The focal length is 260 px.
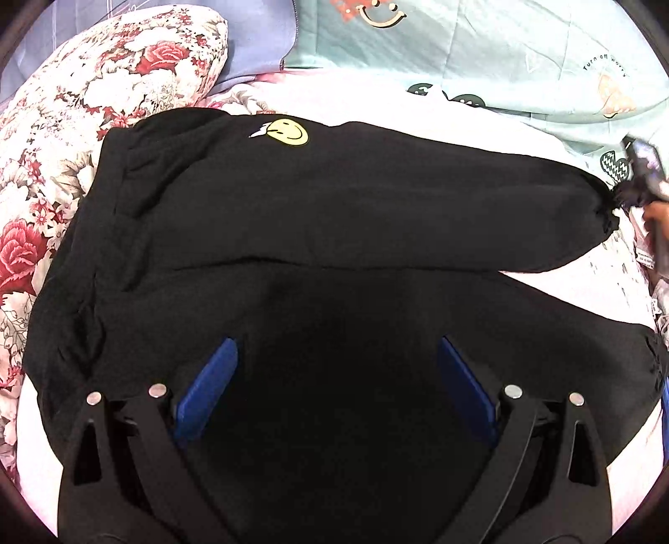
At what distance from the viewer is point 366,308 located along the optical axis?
0.466ft

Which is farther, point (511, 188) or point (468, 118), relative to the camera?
point (468, 118)

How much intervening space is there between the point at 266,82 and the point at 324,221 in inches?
11.75

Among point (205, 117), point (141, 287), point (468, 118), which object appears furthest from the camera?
point (468, 118)

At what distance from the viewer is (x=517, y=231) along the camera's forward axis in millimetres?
188

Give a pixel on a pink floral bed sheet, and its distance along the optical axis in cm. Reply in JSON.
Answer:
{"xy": [480, 121], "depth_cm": 32.2}

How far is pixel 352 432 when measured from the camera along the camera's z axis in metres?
0.105

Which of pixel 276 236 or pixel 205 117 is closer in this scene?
pixel 276 236

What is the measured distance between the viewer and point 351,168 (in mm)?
187

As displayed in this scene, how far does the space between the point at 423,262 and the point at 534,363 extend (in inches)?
4.46

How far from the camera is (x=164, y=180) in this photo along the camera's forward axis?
0.542ft

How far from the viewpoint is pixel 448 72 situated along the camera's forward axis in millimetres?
331

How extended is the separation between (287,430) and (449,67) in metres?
0.538

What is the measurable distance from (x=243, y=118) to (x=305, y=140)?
77 millimetres

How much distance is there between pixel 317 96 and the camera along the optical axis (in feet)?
0.926

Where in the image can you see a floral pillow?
[96, 84]

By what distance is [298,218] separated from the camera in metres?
0.161

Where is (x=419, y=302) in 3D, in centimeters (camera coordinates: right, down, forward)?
(5.1, 2.1, 14.7)

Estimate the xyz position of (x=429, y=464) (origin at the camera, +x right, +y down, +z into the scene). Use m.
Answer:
(0.049, 0.100, 0.096)
